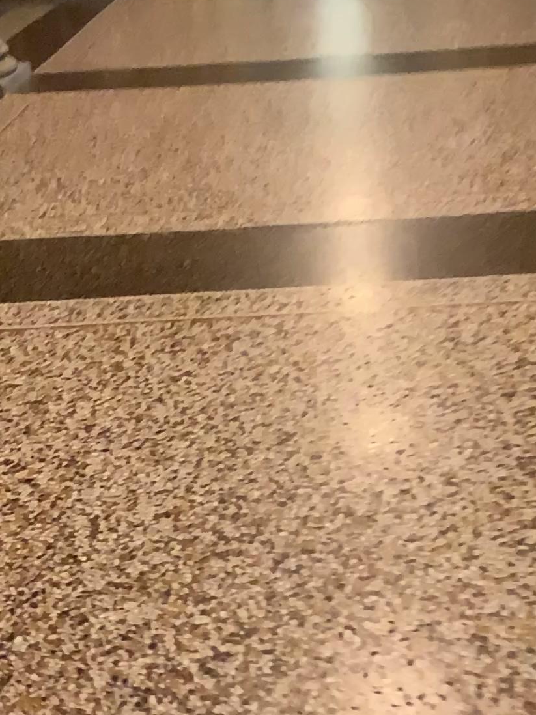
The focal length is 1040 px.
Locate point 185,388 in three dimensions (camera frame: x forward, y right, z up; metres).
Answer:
(2.57, -0.20, -0.07)

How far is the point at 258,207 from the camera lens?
12.1 ft

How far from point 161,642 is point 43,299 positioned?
1.56 metres

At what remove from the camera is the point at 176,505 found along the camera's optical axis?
2.15 metres

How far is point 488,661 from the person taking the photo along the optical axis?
169cm

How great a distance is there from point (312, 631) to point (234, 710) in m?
0.20

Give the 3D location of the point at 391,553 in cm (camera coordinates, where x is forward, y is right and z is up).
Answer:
(196, 23, -37)

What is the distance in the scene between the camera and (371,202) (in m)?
3.62

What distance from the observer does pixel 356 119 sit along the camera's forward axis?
14.8 ft

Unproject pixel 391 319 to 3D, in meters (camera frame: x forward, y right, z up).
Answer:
(2.80, 0.33, 0.10)

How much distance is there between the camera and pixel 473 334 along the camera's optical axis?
268 cm

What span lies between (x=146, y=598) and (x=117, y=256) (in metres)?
1.68

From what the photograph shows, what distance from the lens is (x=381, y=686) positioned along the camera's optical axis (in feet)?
5.49

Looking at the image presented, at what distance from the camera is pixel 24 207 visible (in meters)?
3.89

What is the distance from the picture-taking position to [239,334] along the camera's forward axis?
2802 millimetres
